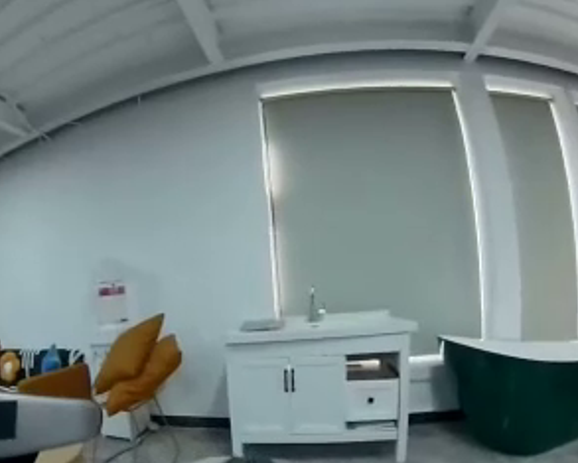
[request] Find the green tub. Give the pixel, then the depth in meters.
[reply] (525, 371), 1.1 m
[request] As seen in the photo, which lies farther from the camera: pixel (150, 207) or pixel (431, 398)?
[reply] Pixel (150, 207) sits farther back.
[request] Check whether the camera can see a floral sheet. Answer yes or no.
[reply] no
